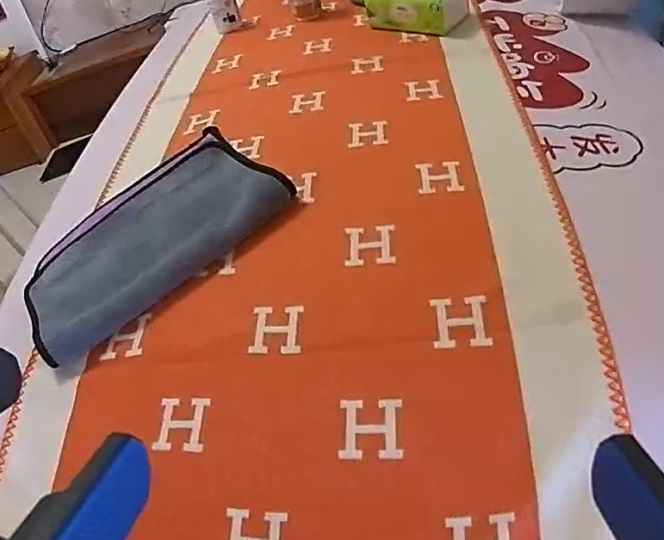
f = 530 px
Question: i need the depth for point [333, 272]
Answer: Approx. 458 millimetres.

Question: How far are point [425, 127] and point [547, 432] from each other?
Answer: Approx. 371 millimetres.

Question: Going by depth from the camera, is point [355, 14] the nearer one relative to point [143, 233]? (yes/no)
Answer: No.

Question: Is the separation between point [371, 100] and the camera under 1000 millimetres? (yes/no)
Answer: Yes.

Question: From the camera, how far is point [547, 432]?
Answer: Approx. 321 millimetres.

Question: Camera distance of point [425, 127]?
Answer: Approx. 572 millimetres.

